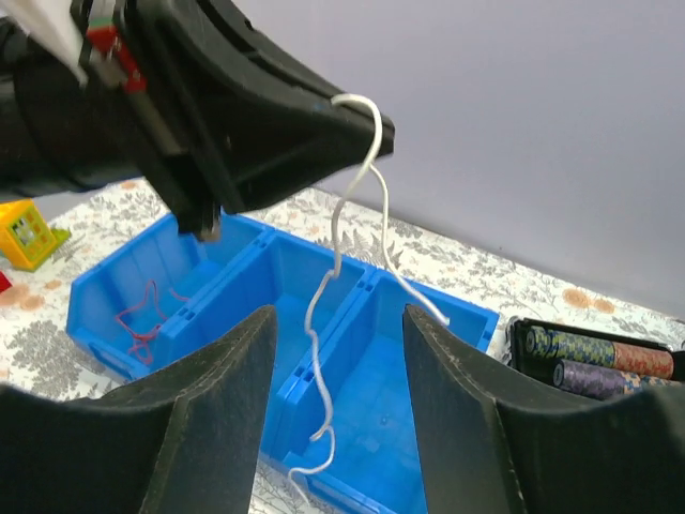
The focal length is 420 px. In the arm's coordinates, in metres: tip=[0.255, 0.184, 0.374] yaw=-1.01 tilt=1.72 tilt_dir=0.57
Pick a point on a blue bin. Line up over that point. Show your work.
Blue bin: pixel (375, 471)
Where the gripper would land: below the image
Error right in the image ≈ 0.039 m
Error up in the image ≈ 0.089 m
Image right, in the arm's axes = (cos(yaw), sin(yaw)) = (cos(-1.01), sin(-1.01)) = (0.532, -0.847)
Image up, in the arm's axes = (-sin(yaw), cos(yaw)) = (0.847, 0.532)
Move = error right × image right + error up × image up = 0.039 × (0.532, -0.847) + 0.089 × (0.847, 0.532) = (0.096, 0.014) m
Goal = tip + move = (0.255, 0.184) + (0.096, 0.014) = (0.351, 0.198) m
Distance to move = √(0.096² + 0.014²) = 0.097 m
Lined up already (within 0.02 m)? 0.097 ≥ 0.02, so no
